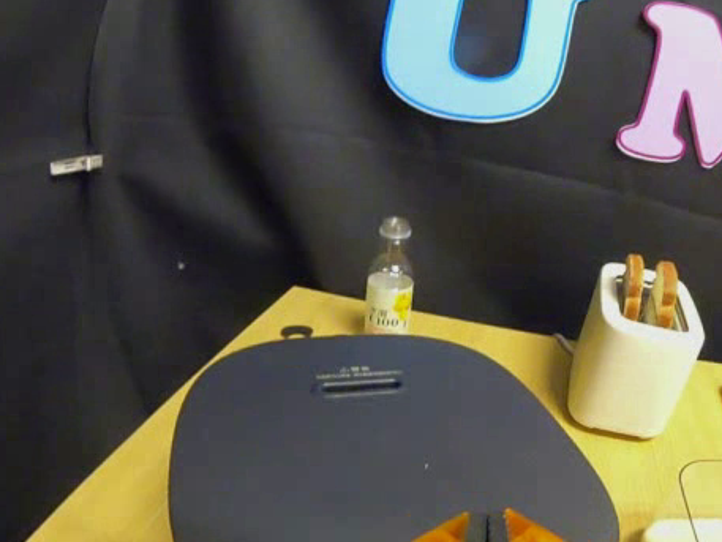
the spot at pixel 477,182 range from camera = 75 cm
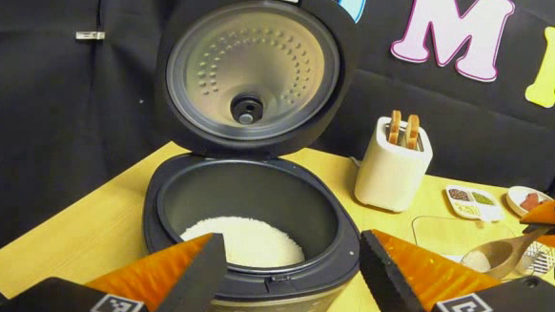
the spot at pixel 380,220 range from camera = 60 cm
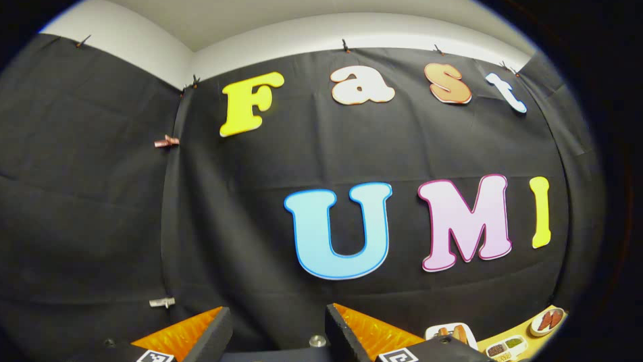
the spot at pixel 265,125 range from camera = 77 cm
